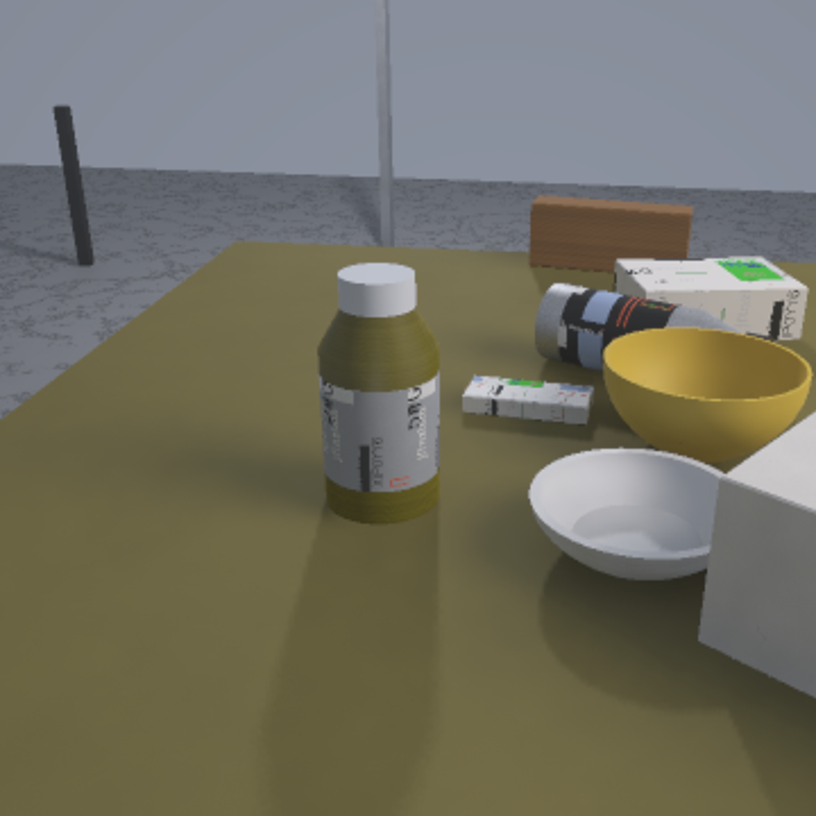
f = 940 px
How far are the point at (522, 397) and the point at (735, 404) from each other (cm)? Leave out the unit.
12.2
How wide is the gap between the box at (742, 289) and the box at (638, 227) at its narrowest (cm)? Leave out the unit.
6.7
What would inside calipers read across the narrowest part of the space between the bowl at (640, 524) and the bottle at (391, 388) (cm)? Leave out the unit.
4.4
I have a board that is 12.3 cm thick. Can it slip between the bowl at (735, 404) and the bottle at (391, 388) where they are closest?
no
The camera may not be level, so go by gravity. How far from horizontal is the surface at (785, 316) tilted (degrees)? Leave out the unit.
90
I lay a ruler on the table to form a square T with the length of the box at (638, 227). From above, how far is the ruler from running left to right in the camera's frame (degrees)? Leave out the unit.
71
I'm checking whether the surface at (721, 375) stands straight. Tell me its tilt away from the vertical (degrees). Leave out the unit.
30
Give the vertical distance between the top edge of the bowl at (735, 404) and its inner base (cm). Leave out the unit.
3.8
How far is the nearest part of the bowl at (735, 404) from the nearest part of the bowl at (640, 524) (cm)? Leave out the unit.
1.6
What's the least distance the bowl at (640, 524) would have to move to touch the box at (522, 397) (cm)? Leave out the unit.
7.4
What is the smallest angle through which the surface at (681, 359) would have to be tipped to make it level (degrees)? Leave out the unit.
70
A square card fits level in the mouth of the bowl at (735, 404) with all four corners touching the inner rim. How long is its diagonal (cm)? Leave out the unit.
9.1
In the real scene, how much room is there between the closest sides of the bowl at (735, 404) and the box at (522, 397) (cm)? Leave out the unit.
1.9
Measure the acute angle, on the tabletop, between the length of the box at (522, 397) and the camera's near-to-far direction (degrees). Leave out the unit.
73
